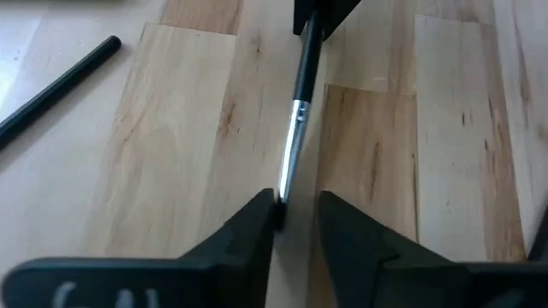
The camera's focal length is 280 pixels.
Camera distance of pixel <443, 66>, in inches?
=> 5.3
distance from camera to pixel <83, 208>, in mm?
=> 105
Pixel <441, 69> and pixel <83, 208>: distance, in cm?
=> 16.8
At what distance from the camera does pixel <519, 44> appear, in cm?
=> 14.1
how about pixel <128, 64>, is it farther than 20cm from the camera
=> no
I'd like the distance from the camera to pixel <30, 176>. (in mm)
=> 107
